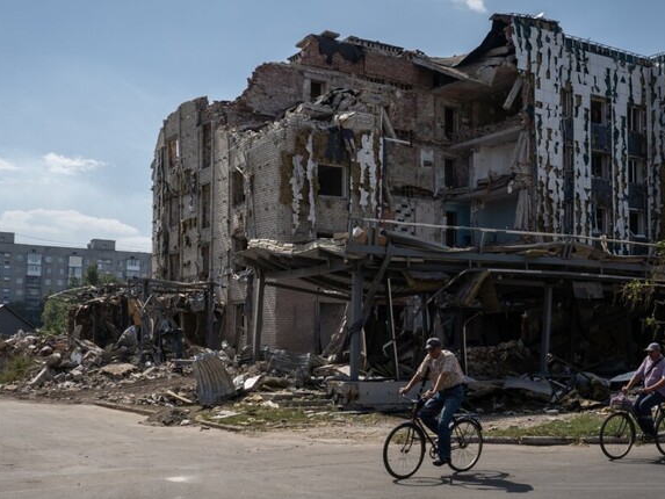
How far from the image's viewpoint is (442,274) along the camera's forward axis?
21.5 meters

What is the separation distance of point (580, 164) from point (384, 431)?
27.1m

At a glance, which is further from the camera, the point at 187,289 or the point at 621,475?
the point at 187,289

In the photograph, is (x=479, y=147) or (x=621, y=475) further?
(x=479, y=147)

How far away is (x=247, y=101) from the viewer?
39419 mm

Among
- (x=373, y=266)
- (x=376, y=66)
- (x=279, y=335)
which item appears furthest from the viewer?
(x=376, y=66)

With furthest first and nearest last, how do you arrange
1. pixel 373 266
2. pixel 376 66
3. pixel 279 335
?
pixel 376 66 > pixel 279 335 > pixel 373 266

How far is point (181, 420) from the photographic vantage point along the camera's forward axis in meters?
19.3

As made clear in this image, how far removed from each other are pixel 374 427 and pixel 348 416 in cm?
180

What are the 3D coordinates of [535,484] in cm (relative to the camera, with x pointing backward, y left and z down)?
(-1025, -245, 284)

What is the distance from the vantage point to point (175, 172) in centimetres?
4396

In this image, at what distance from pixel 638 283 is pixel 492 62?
22111 mm

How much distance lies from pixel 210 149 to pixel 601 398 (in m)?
24.9

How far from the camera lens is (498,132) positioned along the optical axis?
39736 millimetres

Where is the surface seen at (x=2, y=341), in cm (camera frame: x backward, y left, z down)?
(-4034, 1515, 425)

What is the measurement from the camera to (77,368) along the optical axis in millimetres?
30553

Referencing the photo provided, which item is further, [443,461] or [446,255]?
[446,255]

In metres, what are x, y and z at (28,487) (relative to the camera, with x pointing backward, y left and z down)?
(-10.44, 3.62, 2.85)

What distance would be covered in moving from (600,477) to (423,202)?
3028 cm

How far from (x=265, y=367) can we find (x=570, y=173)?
21.8 meters

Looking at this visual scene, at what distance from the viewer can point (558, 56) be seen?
40.0 meters

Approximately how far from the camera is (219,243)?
3908 centimetres

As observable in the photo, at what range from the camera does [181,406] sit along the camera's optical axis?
71.9ft
